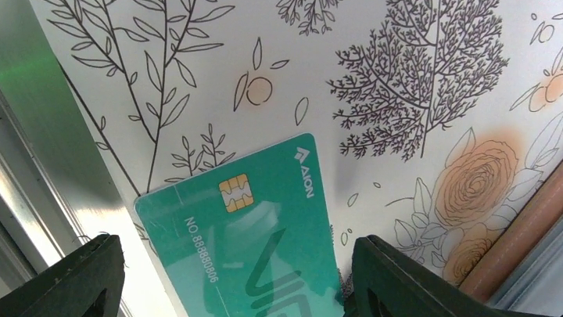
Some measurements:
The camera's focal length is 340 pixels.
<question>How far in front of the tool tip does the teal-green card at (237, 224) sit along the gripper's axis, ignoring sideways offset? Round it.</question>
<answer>0.01 meters more.</answer>
